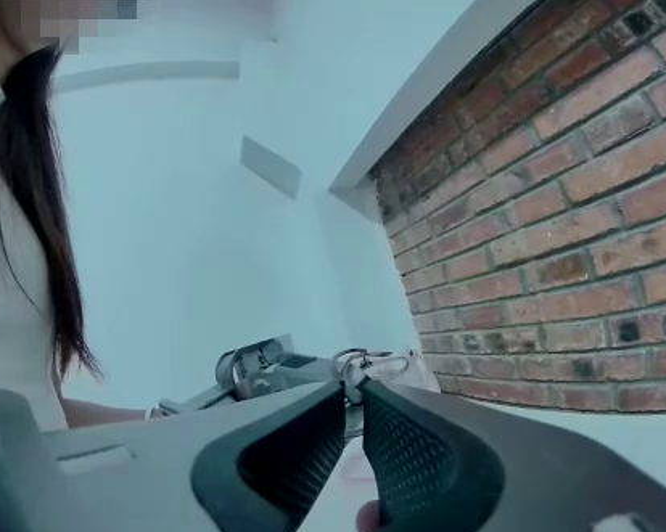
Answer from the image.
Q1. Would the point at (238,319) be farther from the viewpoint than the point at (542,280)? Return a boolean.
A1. true

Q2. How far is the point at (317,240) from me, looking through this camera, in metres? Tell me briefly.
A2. It's roughly 0.703 metres from the lens.

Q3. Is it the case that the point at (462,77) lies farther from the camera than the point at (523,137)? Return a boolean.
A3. true

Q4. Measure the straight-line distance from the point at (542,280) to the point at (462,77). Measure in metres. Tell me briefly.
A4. ~0.448 metres

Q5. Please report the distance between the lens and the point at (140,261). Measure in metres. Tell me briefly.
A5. Roughly 0.591 metres.

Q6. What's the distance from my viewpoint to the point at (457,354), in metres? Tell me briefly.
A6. I'd say 0.540 metres.

